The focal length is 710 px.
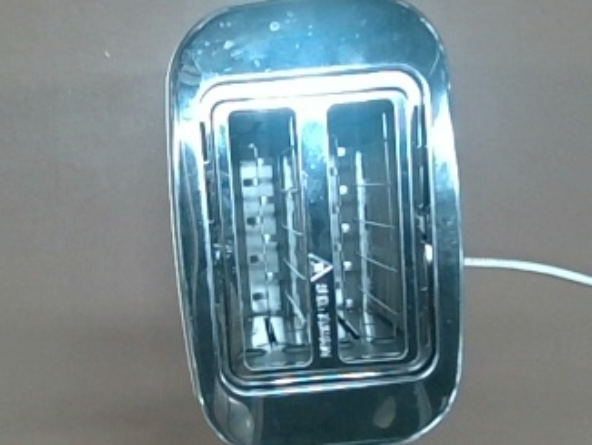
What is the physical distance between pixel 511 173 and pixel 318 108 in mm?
255

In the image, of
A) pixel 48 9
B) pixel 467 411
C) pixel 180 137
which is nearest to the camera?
pixel 180 137

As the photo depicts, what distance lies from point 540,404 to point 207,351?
336 millimetres

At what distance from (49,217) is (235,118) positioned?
0.769 ft

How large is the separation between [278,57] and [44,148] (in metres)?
0.25

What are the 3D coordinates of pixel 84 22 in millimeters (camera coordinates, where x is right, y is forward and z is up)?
(-164, 540, 154)

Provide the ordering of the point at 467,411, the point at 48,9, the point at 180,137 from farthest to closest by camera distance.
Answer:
the point at 467,411 → the point at 48,9 → the point at 180,137

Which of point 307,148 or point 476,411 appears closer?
point 307,148

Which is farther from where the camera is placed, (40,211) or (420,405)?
(40,211)

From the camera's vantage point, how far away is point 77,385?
1.805 feet

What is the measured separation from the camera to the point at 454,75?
0.57m

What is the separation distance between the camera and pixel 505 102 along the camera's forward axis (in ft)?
1.89

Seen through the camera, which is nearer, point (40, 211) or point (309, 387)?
point (309, 387)

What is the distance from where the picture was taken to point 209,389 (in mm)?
380

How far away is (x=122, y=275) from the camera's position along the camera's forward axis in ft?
1.81

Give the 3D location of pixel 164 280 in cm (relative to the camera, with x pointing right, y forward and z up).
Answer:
(-10.6, 55.4, -4.7)

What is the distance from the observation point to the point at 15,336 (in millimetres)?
544

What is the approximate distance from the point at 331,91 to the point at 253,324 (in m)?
0.17

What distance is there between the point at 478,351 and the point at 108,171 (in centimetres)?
33.2

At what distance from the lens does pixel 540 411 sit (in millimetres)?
591

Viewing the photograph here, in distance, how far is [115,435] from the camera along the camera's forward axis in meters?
0.56

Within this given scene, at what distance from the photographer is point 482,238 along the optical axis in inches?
22.79

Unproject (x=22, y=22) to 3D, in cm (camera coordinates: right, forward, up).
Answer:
(-21.1, 53.5, 15.4)
